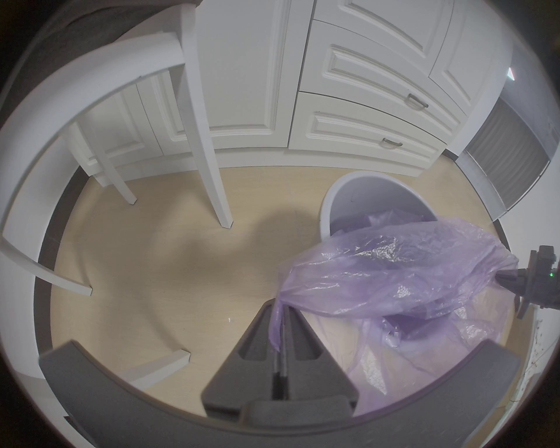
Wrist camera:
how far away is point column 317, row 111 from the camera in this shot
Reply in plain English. Roughly 0.351 meters from the viewpoint.
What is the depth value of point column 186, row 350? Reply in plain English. That's 0.232 meters.
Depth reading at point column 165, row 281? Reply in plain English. 0.297 meters, roughly.
